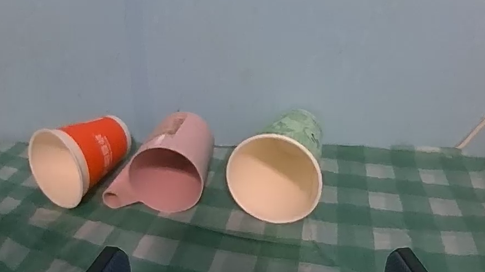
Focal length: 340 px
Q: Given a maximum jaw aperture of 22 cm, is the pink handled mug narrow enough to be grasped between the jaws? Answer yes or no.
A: Yes.
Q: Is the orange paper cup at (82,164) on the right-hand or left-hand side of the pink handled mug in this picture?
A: Left.
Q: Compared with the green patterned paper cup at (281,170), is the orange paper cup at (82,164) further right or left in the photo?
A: Left.
